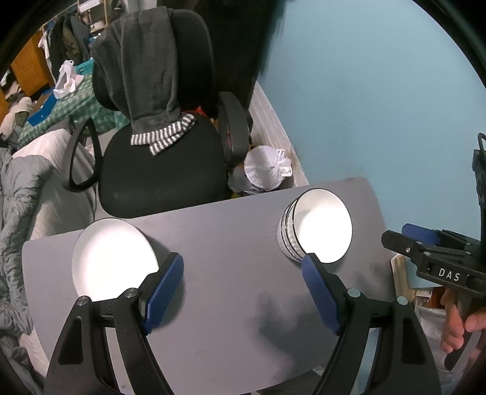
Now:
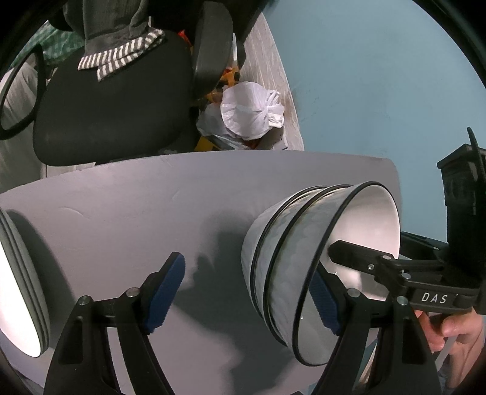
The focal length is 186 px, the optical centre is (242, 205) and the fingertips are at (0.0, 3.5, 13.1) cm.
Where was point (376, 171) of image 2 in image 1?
[350, 188]
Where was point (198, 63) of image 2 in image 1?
[232, 144]
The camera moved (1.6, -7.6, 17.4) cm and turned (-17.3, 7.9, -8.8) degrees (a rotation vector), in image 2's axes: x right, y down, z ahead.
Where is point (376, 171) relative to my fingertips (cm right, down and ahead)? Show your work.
Match in image 1: (350, 188)
Lens distortion: too large to triangulate
Estimated depth ≈ 22.4 cm
Right of the camera ≈ 20.2 cm
Down from the camera ≈ -5.0 cm
From the fingertips = (right, down, depth) - fingertips = (20.2, -5.0, 22.4) - (0.0, 3.5, 13.1) = (20.2, -8.5, 9.3) cm
Would closing now pinch that exact spot? no
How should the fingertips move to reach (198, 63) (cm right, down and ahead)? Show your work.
Match in image 1: (232, 144)
Lens distortion: too large to triangulate
Estimated depth ≈ 20.6 cm
Right of the camera ≈ -6.3 cm
Down from the camera ≈ -20.3 cm
From the fingertips = (right, down, depth) - fingertips = (-6.3, -20.3, 20.6) - (0.0, 3.5, 13.1) = (-6.3, -23.8, 7.5) cm
Would closing now pinch that exact spot? no
